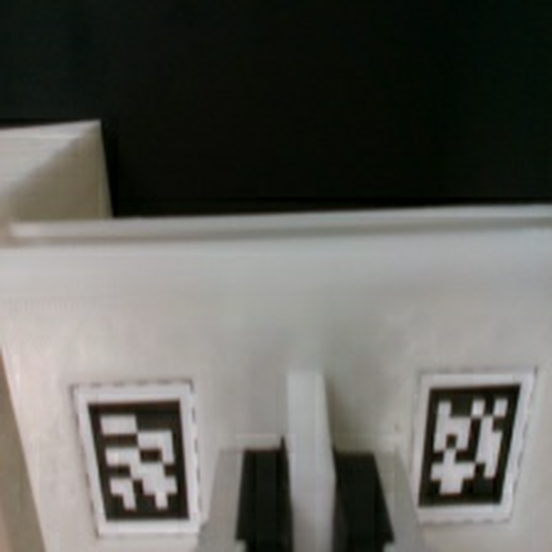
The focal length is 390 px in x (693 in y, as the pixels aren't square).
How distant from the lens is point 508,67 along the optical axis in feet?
0.390

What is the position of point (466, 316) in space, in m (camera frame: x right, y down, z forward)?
(0.049, 0.007, 0.102)

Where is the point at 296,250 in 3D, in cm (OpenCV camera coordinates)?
(0.4, -0.3, 9.7)

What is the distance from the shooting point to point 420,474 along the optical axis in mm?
116

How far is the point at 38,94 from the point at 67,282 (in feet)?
0.168

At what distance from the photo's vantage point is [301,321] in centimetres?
10.2

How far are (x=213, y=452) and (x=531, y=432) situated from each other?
0.301 ft

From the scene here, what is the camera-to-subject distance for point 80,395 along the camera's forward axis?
10.8 centimetres

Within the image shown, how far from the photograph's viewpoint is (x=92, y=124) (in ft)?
0.418

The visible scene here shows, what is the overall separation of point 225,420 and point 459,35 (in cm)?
9.4

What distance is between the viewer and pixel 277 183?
13.0 centimetres

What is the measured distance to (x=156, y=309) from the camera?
101mm

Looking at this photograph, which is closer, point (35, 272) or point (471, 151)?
point (35, 272)

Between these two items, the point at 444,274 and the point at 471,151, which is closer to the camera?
the point at 444,274

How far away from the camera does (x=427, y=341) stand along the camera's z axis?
0.104m

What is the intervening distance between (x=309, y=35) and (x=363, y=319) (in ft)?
0.172

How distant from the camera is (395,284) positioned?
100 mm

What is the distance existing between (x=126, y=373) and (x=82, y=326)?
0.013 m

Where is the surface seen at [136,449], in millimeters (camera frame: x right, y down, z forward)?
(-41, 29, 113)

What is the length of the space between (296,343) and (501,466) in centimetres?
6.5

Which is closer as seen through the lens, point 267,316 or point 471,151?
point 267,316
